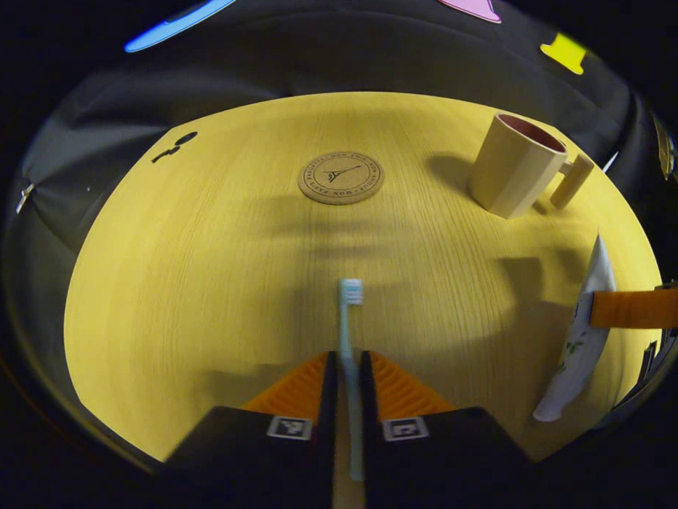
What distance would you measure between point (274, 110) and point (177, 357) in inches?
19.60

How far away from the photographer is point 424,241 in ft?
0.64

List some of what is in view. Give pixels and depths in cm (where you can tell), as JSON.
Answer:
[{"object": "pale green toothbrush", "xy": [345, 296], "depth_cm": 16.7}, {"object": "tube", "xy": [584, 333]}, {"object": "round cork coaster", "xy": [340, 178], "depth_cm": 24.5}, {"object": "beige cup", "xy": [516, 173], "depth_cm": 14.5}, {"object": "yellow wooden table", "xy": [199, 282], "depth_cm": 18.4}]

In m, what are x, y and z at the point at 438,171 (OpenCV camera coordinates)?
(0.119, -0.115, 0.247)

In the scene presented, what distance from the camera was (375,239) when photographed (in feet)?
0.66

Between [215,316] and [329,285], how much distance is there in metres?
0.10

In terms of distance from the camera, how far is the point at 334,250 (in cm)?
19.6

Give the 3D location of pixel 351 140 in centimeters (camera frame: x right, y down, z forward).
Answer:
(1.5, -18.4, 29.4)

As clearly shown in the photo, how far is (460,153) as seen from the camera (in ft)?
0.89

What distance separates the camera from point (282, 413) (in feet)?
0.24

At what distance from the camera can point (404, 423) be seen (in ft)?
0.19

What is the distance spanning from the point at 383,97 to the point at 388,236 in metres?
0.43

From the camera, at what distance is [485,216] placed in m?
0.21

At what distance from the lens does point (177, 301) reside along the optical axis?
0.569 feet

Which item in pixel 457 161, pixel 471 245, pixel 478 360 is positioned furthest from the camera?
pixel 457 161

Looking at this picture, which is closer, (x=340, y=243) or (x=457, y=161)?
(x=340, y=243)

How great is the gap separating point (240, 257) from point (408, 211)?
6.49 inches

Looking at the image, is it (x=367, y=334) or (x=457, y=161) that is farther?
(x=457, y=161)
